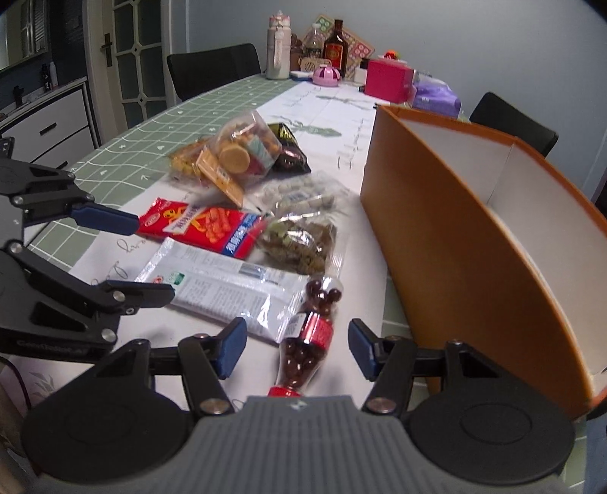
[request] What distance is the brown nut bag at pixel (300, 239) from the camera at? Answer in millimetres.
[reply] 226 millimetres
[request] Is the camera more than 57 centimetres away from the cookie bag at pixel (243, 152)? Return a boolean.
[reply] False
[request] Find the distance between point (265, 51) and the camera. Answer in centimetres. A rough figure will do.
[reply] 97 centimetres
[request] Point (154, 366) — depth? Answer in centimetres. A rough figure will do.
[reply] 8 centimetres
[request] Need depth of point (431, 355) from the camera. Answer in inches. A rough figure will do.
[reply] 3 inches
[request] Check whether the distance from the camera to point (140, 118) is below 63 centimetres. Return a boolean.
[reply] False
